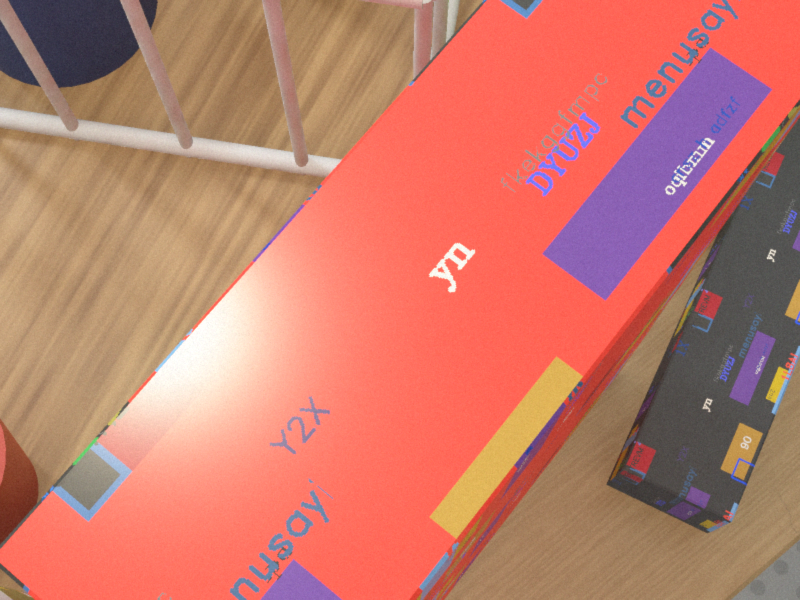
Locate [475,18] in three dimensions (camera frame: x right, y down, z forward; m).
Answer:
(0.014, -0.054, 0.234)

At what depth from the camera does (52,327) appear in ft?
1.712

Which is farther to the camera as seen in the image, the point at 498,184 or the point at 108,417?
the point at 108,417

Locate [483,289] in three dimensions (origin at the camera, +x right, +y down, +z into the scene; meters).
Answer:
(0.015, -0.002, 0.218)

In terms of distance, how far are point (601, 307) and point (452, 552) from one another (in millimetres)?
50

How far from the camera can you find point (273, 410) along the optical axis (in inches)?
8.31

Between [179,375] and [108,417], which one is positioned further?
[108,417]

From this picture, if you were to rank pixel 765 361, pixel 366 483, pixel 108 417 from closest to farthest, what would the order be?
1. pixel 366 483
2. pixel 765 361
3. pixel 108 417

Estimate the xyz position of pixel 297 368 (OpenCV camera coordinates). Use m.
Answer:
(-0.018, 0.012, 0.213)

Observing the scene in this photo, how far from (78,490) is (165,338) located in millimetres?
317

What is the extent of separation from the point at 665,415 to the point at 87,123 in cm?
27.7

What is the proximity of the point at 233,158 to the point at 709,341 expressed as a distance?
0.216m

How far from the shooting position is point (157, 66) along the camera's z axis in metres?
0.465

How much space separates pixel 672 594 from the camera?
48.9cm

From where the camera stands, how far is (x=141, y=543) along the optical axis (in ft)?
0.671

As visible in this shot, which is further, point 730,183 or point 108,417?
point 108,417

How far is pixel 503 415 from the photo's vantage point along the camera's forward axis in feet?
0.692

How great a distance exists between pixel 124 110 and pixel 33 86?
0.044 m

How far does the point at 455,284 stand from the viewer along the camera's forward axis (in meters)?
0.218

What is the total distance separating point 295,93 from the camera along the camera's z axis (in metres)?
0.471

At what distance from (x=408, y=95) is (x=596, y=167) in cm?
3.7

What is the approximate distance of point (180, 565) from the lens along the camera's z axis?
0.203m

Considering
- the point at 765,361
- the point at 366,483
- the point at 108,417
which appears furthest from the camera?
the point at 108,417
